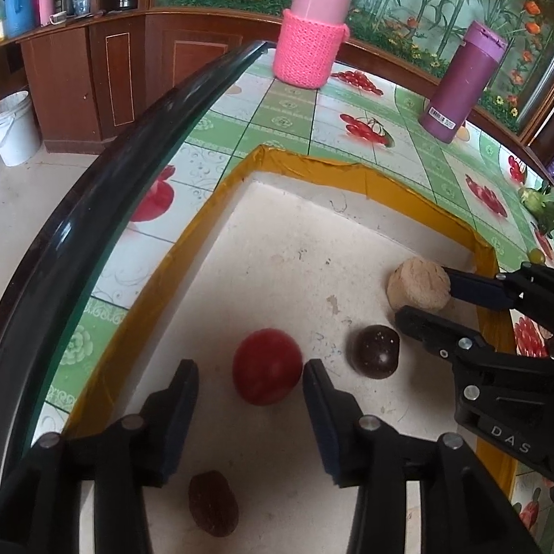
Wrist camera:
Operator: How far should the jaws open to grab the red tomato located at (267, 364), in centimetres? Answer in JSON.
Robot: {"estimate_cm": 3.2}
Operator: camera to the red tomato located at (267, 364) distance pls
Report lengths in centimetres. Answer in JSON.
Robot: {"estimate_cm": 11.2}
